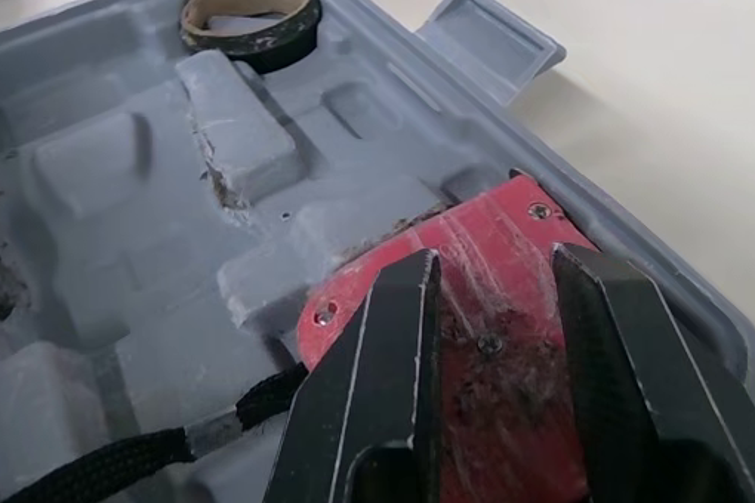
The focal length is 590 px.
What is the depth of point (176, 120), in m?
0.155
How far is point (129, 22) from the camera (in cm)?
17.5
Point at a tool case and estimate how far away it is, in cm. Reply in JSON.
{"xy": [135, 299], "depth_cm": 12.2}
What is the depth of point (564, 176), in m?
0.121
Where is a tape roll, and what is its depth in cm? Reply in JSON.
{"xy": [273, 48], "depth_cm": 16.1}
